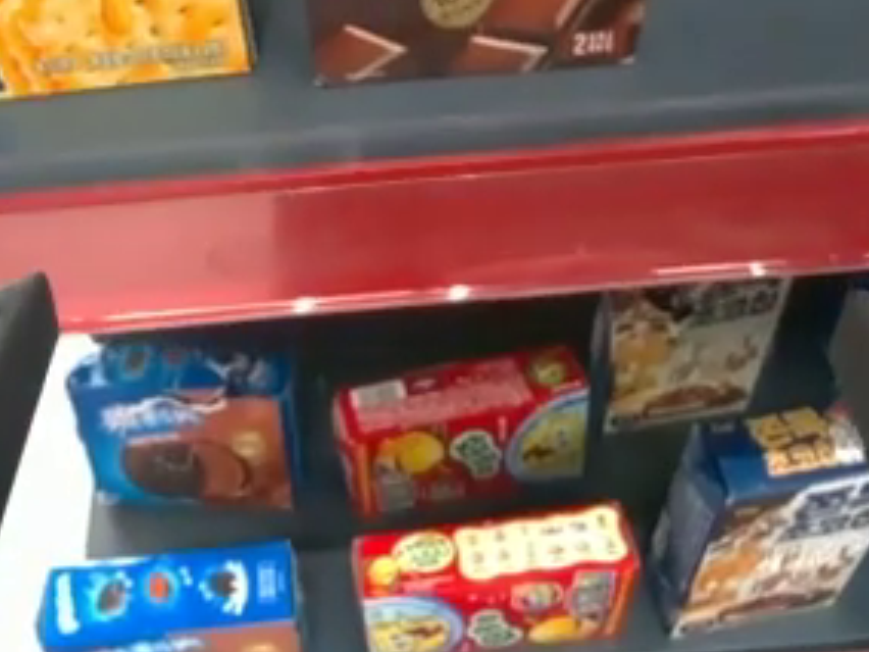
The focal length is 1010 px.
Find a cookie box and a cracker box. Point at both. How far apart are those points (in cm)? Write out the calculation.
Cookie box: at (163, 625), depth ~ 53.6 cm
Cracker box: at (524, 580), depth ~ 54.9 cm
Gap in the image plane ~ 19.6 cm
Depth gap = 54.9 - 53.6 = 1.3 cm
Total distance = sqrt(gap in the image plane**2 + depth gap**2) = sqrt(19.6**2 + 1.3**2) = 19.6 cm
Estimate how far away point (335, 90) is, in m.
0.29
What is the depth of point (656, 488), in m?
0.67
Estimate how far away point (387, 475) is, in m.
0.65
